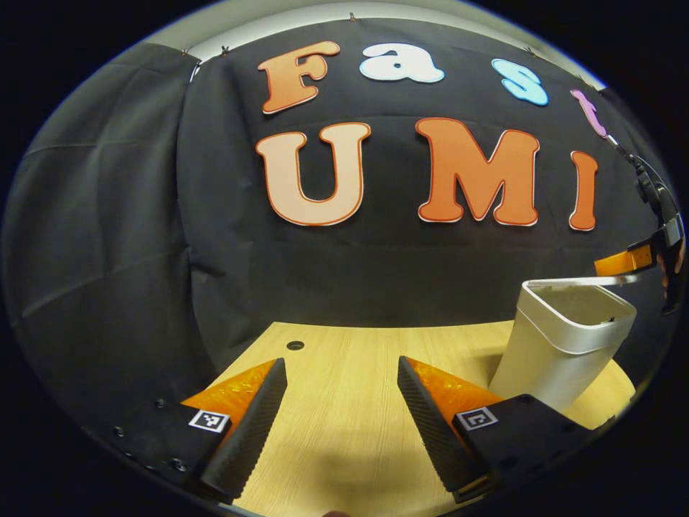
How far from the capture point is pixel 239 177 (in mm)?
561

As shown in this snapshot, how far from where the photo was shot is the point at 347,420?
0.363 meters

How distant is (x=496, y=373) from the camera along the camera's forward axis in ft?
1.236

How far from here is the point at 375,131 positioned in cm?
49.7

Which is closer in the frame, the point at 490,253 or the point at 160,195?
the point at 160,195

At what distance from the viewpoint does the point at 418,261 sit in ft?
1.995

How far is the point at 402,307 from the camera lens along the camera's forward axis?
67.0cm

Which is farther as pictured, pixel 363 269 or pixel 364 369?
pixel 363 269

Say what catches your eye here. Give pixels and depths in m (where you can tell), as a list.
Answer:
- white desktop bin (558, 351)
- wooden table (347, 431): 0.330 m

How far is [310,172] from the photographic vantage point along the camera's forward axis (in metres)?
0.561

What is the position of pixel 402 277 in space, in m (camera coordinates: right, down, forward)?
(0.165, 0.062, 0.633)

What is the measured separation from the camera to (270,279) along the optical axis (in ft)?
2.317

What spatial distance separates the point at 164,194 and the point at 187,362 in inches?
19.90

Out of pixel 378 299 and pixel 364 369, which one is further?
pixel 378 299

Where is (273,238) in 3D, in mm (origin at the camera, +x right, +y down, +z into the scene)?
(-213, -70, 652)

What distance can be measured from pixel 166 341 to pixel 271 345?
0.328 m

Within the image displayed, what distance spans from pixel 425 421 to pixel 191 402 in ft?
0.389

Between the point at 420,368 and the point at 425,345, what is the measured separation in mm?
588
